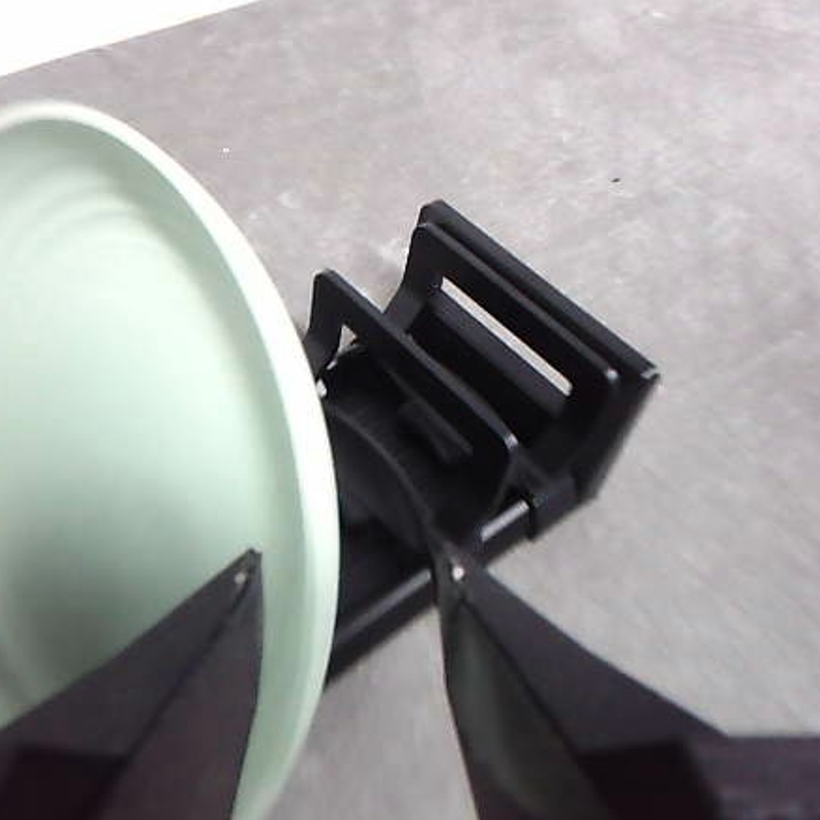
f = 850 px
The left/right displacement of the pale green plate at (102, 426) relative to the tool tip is 6.6 cm to the left.
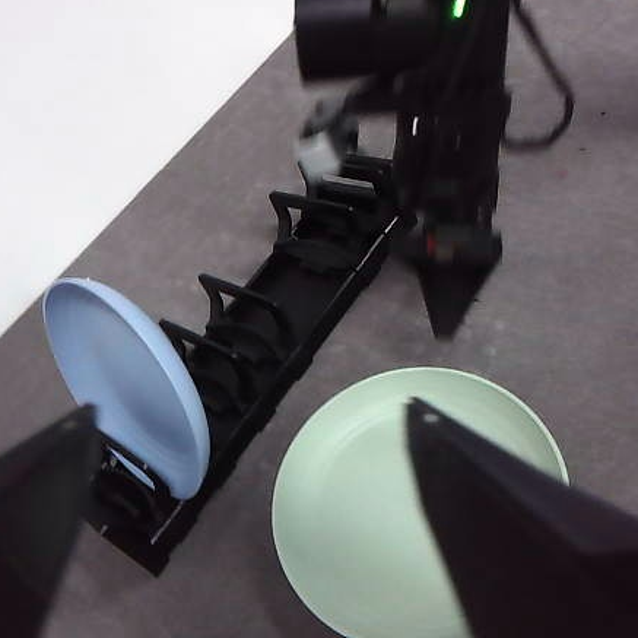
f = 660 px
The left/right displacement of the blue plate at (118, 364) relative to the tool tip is 11.2 cm to the left.
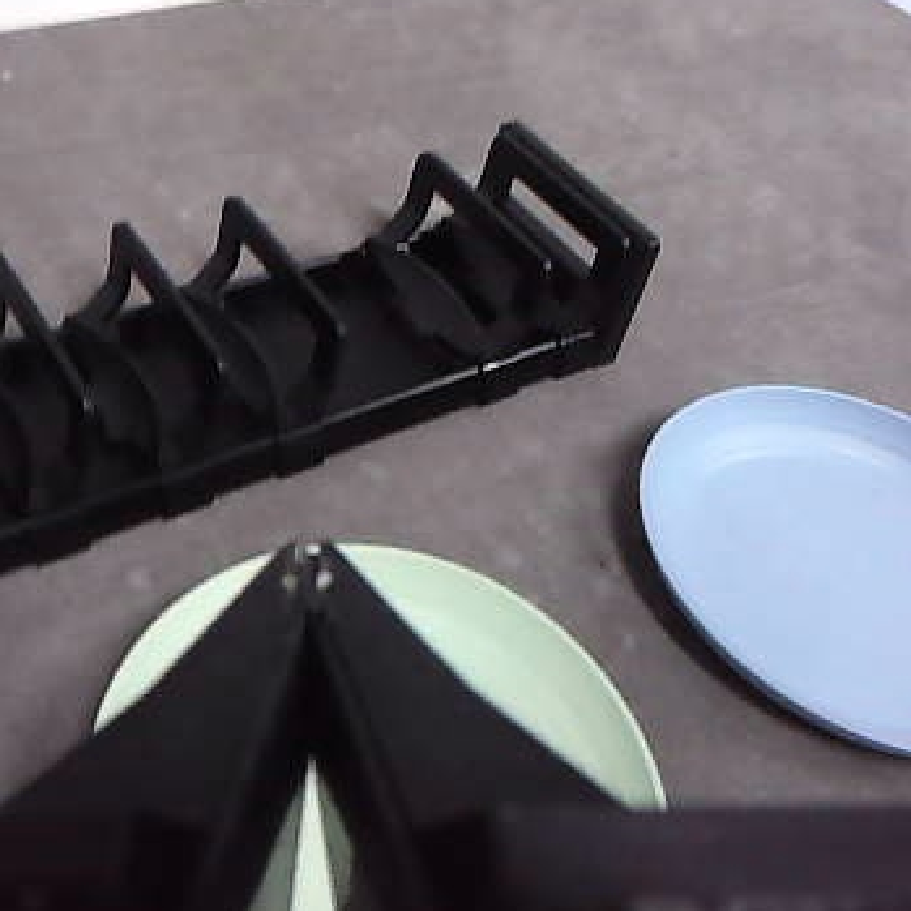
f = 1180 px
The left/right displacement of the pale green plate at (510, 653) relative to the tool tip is 7.9 cm to the right.
